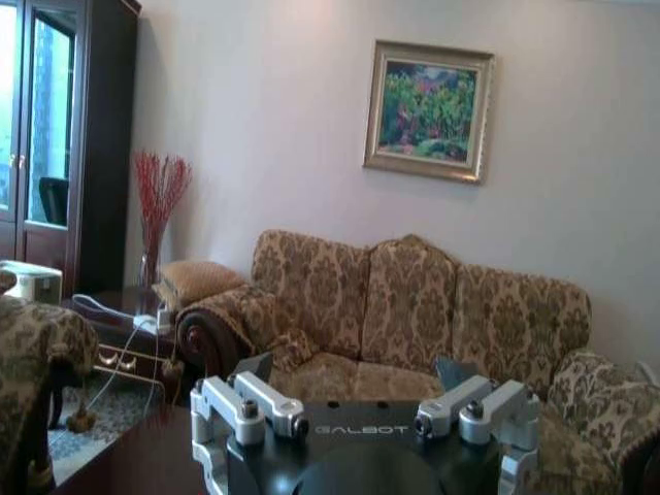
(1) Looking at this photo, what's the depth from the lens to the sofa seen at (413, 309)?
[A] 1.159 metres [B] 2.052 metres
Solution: [B]
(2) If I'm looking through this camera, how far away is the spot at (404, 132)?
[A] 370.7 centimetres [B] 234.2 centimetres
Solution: [B]
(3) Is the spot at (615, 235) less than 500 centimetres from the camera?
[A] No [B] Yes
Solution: [B]
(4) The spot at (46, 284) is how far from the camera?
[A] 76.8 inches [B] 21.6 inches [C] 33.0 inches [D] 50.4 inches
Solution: [A]
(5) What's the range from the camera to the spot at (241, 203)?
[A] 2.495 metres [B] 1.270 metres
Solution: [A]
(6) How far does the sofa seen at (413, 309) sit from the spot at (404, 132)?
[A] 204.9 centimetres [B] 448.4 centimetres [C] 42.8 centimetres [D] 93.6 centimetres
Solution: [D]
